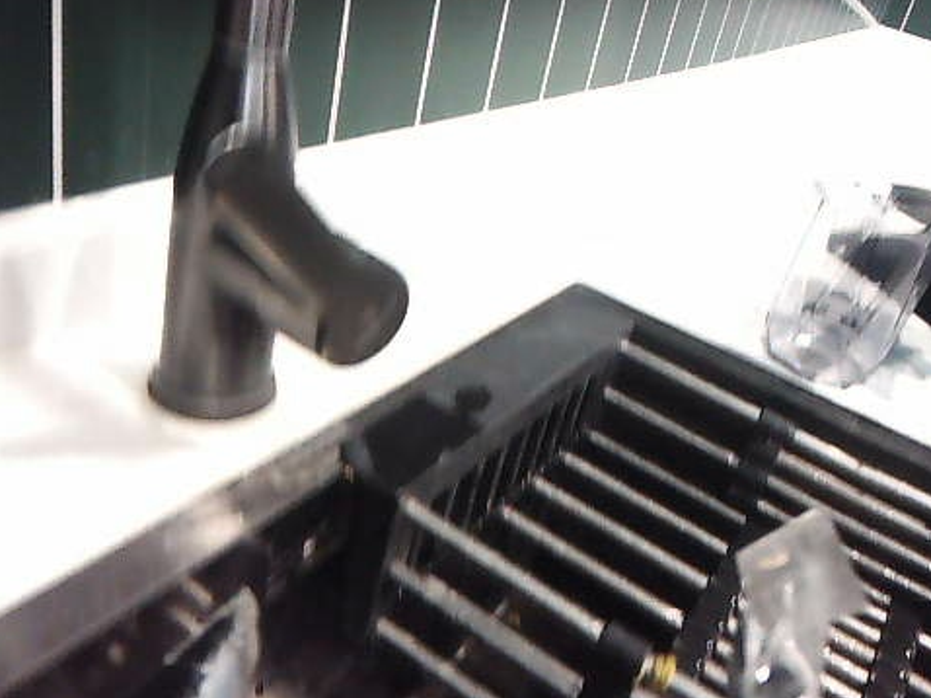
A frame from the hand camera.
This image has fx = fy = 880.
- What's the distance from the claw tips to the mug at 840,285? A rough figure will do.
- 0.44 meters.
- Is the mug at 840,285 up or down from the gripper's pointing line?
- Down.
